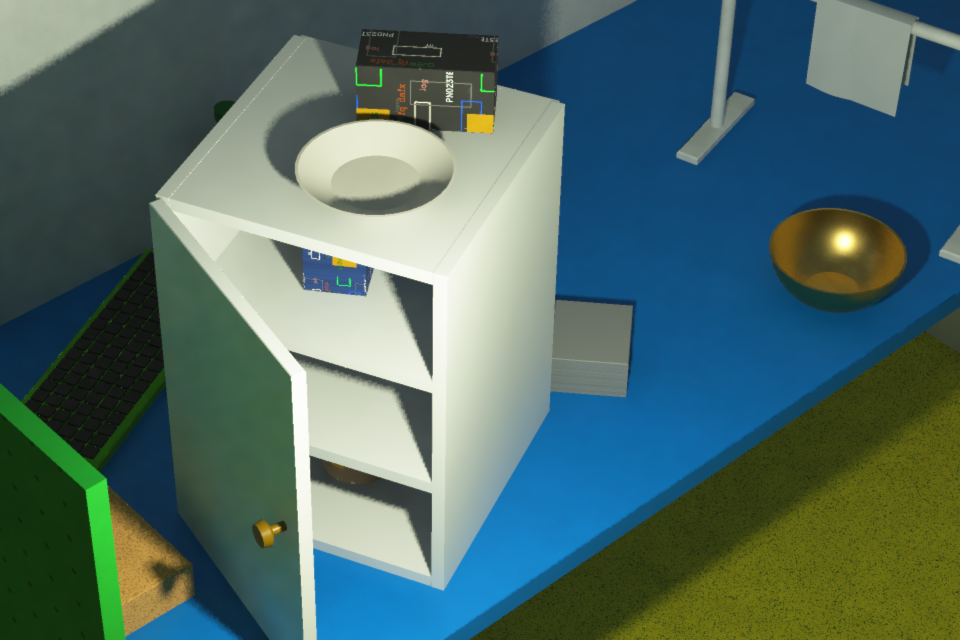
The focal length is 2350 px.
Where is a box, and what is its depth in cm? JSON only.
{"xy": [591, 348], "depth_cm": 264.3}
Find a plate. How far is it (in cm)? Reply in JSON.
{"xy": [375, 168], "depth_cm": 227.1}
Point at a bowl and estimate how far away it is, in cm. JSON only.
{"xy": [836, 258], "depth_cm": 283.5}
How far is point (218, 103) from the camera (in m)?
2.729
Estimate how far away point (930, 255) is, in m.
2.862
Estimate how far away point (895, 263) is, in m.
2.784
